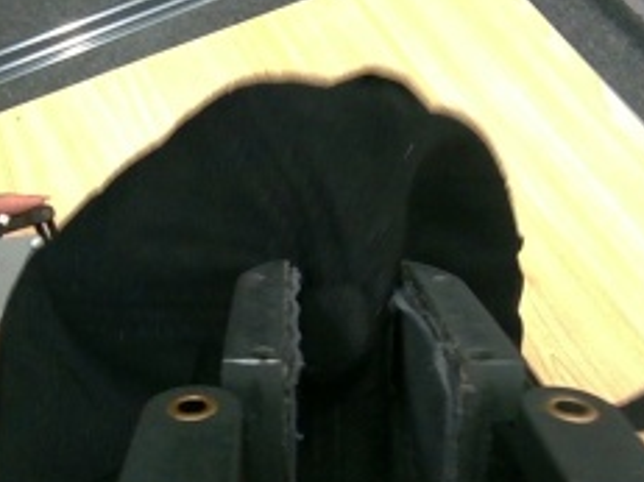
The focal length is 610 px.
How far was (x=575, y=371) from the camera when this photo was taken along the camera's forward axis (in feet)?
1.325

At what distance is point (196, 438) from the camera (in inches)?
2.52

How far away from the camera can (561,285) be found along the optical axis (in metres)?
0.433

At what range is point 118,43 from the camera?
1290 mm

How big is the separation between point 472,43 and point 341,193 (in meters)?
0.464

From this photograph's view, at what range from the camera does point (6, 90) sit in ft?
3.956

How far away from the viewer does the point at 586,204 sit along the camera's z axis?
1.531ft

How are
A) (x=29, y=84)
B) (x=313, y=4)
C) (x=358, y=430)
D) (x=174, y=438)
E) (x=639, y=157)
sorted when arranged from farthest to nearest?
(x=29, y=84) > (x=313, y=4) > (x=639, y=157) > (x=358, y=430) > (x=174, y=438)

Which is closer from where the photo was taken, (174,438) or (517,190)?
(174,438)

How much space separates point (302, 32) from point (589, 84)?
0.798 feet

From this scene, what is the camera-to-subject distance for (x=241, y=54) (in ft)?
1.653

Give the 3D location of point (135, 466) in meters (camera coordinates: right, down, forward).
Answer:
(-0.019, 0.023, 0.059)

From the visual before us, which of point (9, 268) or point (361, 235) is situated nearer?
point (361, 235)

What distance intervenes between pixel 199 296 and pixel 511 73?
1.519 feet

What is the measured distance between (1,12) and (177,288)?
1.432m

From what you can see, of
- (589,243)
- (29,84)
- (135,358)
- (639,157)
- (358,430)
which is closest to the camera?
(358,430)

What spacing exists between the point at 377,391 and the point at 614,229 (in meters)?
0.420

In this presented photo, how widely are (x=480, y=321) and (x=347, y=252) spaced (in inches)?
1.10

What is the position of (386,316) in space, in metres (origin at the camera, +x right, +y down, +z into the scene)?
(0.010, 0.012, 0.097)

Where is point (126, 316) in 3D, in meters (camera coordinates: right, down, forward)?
(-0.041, 0.016, 0.126)

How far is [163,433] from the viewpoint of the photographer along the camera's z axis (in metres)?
0.065

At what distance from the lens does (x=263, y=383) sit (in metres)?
0.074

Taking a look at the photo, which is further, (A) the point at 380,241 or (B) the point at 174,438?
(A) the point at 380,241
